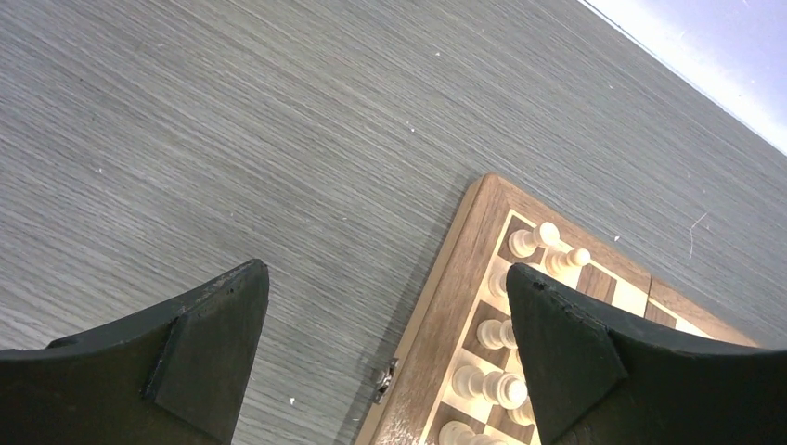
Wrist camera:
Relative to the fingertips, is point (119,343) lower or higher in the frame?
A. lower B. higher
A. lower

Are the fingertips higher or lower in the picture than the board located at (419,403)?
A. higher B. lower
A. higher

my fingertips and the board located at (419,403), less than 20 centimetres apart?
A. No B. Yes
B. Yes

